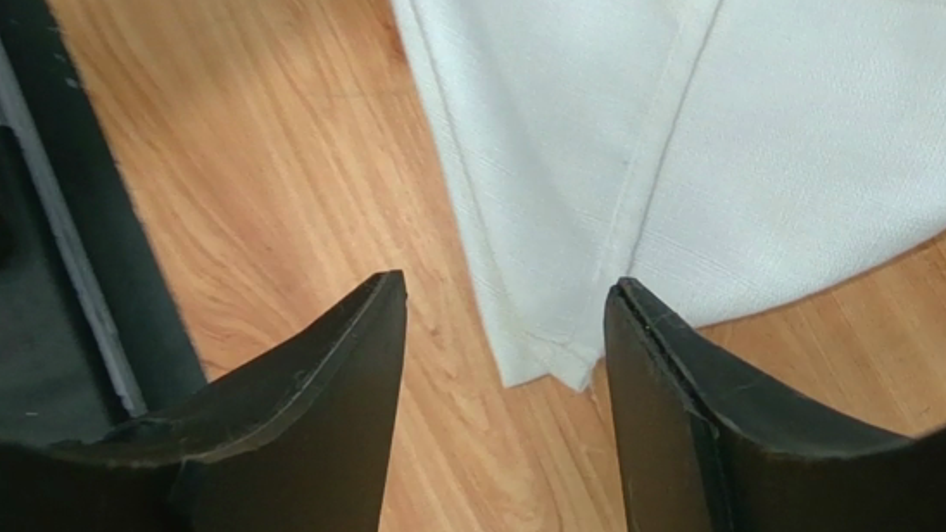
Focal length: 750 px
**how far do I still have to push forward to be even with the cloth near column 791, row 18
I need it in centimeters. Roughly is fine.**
about 12 centimeters

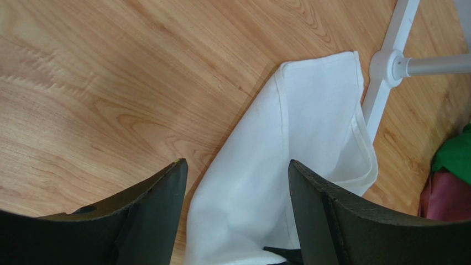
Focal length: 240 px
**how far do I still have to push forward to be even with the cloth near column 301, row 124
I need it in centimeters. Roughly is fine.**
about 11 centimeters

